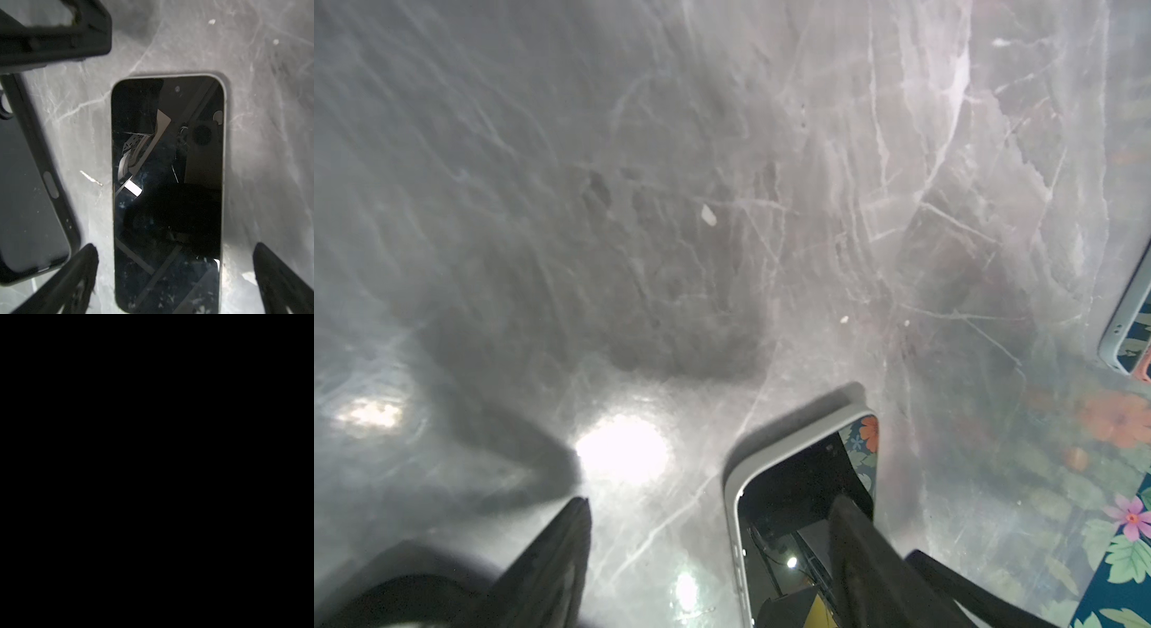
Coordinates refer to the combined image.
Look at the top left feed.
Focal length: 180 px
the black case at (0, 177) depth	13.5 cm
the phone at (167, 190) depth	11.8 cm
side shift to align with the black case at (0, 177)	Left by 13.1 cm
